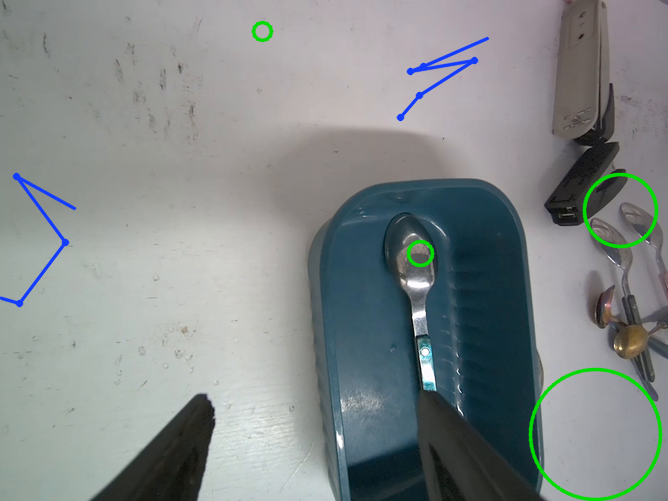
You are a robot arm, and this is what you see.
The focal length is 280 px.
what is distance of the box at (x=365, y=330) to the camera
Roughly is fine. About 24 cm.
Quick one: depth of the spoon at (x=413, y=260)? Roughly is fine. Maybe 23 cm.
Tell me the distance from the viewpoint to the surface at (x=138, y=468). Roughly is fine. About 6 cm from the camera.
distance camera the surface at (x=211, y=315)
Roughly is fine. The camera is 19 cm from the surface at (x=211, y=315).
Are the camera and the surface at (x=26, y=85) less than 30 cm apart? yes
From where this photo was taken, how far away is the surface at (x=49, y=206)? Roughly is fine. I'd say 16 cm.
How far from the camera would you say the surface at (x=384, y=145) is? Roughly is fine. About 25 cm.
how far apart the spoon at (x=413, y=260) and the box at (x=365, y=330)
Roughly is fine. They're about 7 cm apart.
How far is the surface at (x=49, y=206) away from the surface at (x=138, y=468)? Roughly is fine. That's roughly 17 cm.
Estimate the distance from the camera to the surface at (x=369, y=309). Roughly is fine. Its depth is about 24 cm.
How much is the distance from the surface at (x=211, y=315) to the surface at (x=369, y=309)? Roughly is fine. Approximately 12 cm.
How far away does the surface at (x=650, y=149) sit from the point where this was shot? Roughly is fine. That's 42 cm.
